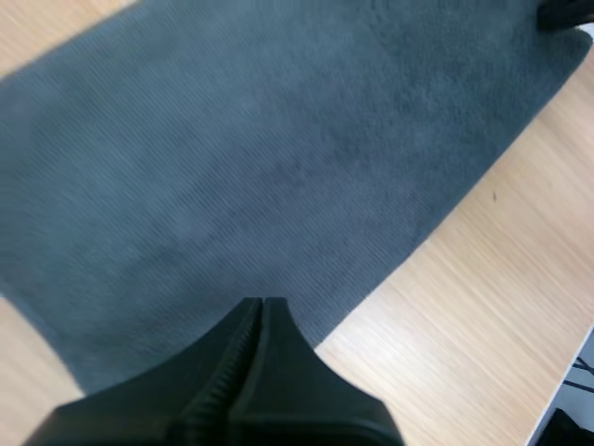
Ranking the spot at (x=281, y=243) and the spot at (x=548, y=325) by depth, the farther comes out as the spot at (x=548, y=325).
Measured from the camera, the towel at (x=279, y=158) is eight inches away.
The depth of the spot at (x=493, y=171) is nine inches.
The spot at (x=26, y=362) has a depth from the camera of six inches.
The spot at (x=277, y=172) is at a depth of eight inches.
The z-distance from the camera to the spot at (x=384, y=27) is eight inches.
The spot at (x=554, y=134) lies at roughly nine inches from the camera.
